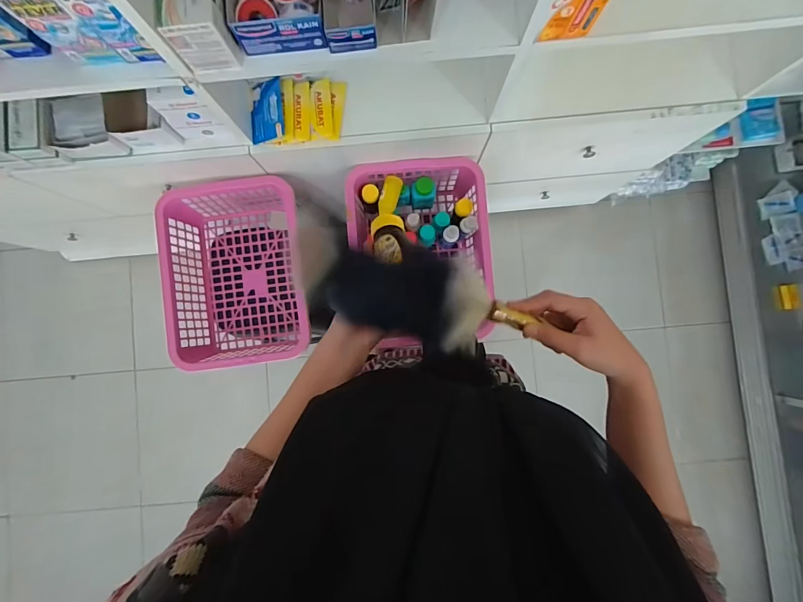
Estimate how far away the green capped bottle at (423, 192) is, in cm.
93.2
